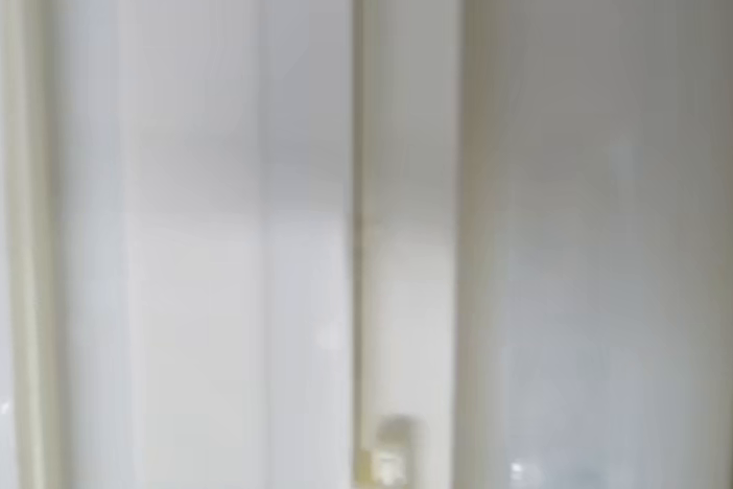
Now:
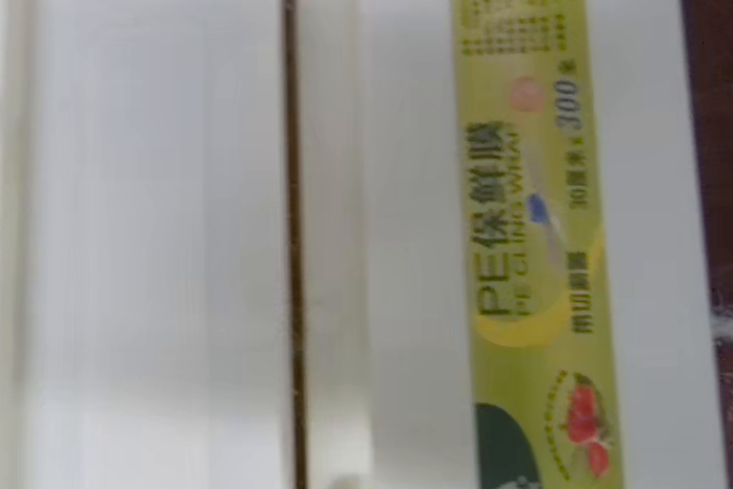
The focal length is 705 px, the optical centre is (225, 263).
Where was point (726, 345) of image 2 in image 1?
out of view
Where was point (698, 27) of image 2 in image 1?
out of view
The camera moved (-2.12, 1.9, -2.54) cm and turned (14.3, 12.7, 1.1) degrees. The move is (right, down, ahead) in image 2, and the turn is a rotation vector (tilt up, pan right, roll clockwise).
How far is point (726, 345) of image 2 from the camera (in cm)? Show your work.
In image 1: out of view, so can't triangulate
Estimated depth ≈ 23.7 cm
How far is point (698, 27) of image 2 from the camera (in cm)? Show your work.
In image 1: out of view, so can't triangulate
Estimated depth ≈ 25.1 cm
